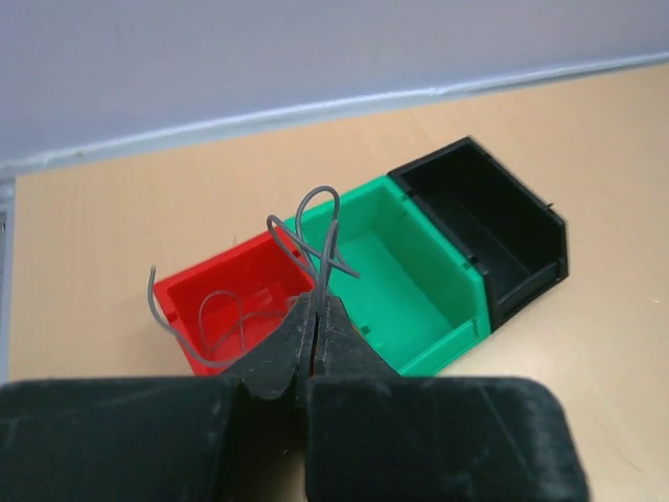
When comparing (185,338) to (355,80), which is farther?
(355,80)

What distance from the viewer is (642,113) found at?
2.094 ft

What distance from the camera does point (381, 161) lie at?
53.3 cm

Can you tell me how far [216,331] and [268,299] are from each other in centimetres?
5.6

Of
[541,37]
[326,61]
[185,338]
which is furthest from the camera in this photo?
[541,37]

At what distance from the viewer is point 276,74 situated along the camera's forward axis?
1.701ft

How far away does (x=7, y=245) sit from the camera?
429 millimetres

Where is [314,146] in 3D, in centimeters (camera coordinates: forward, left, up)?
(53.6, 3.1, 14.4)

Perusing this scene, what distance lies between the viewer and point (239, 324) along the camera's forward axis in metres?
0.38

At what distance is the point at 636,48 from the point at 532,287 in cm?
60.1

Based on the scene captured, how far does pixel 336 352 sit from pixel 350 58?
0.53m

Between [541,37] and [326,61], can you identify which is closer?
[326,61]

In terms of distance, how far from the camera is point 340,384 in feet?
0.11

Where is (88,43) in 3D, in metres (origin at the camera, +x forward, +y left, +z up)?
(0.413, 0.255, 0.218)

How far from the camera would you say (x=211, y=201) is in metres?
0.47

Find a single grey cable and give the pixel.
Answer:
[317, 222]

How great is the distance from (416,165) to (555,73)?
43.7 centimetres

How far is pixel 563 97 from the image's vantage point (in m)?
0.64
